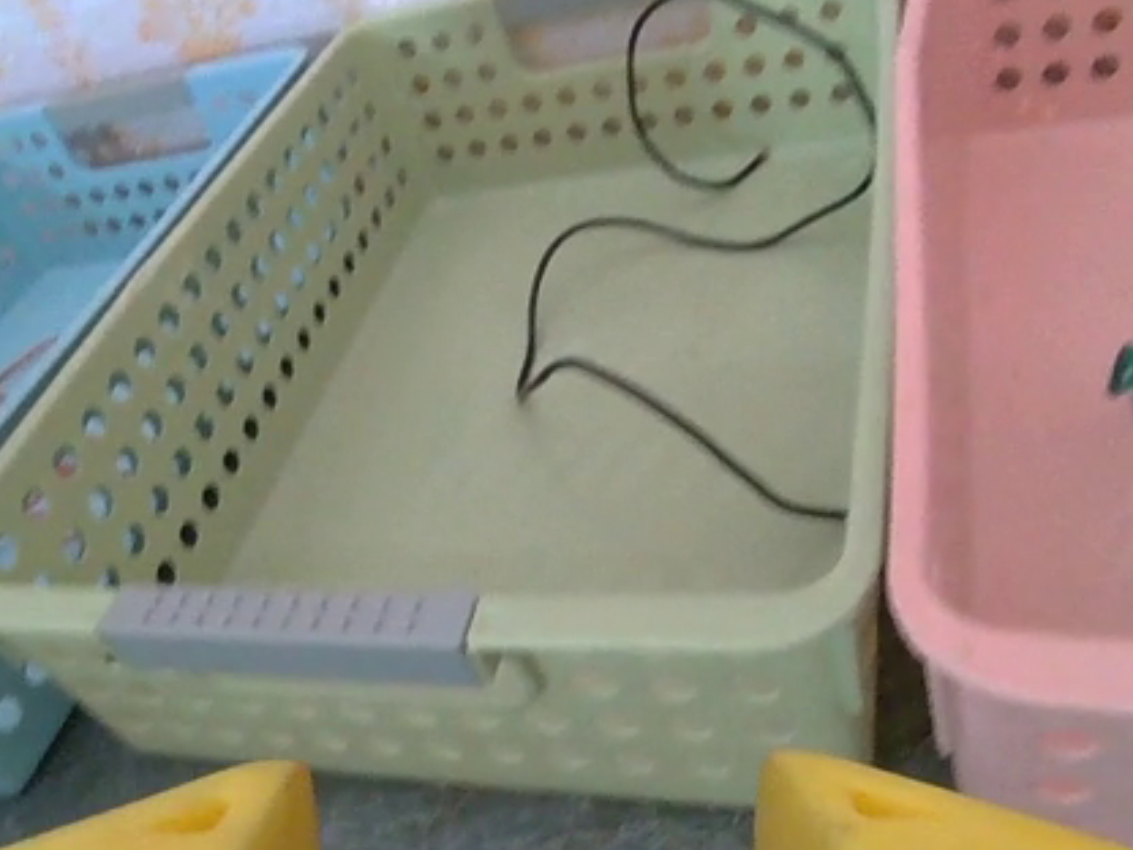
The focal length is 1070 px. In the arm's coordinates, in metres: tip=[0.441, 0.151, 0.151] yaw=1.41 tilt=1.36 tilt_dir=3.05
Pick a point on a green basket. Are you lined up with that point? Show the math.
Green basket: at (300, 625)
Spot straight below the gripper: below the image
Error right in the image ~ -0.057 m
Error up in the image ~ 0.071 m
Image right, in the arm's axes = (cos(yaw), sin(yaw)) = (cos(1.41), sin(1.41)) = (0.160, 0.987)
Image up, in the arm's axes = (-sin(yaw), cos(yaw)) = (-0.987, 0.160)
Move = error right * image right + error up * image up = -0.057 * (0.160, 0.987) + 0.071 * (-0.987, 0.160) = (-0.079, -0.045) m
Target = tip + move = (0.441, 0.151) + (-0.079, -0.045) = (0.362, 0.106) m
Distance to move = sqrt((-0.079)**2 + (-0.045)**2) = 0.091 m
Lined up (within 0.02 m)? 0.091 >= 0.02, so no
